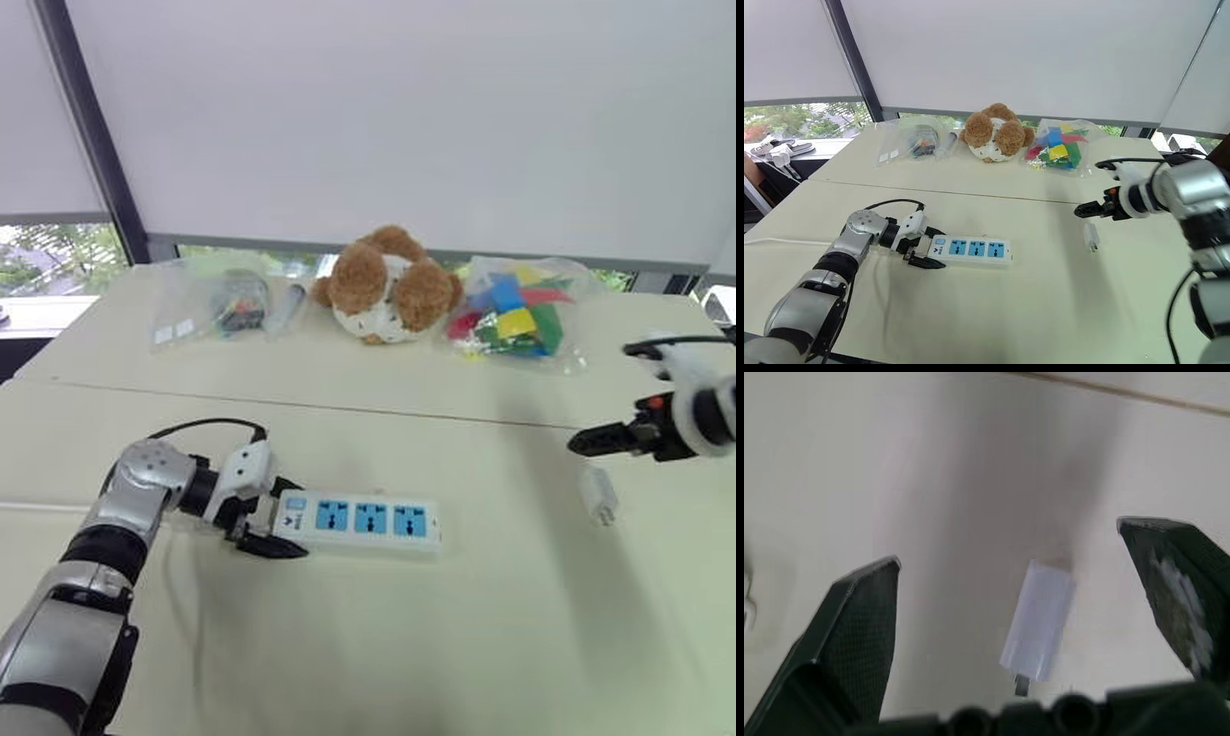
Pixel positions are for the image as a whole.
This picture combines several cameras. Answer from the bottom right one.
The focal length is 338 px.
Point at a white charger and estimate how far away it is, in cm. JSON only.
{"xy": [1038, 621], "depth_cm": 14.9}
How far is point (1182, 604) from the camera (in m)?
0.07
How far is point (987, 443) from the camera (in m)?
0.17
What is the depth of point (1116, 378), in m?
0.17
